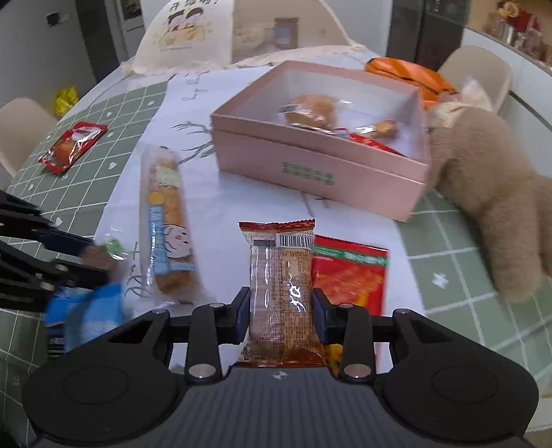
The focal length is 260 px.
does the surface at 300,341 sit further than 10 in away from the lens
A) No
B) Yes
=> A
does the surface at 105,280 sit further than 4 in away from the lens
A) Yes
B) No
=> A
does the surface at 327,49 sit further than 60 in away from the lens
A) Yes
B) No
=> B
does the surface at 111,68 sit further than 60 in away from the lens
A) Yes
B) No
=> A
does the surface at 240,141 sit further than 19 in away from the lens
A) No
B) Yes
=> A
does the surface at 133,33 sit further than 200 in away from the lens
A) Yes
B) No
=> B
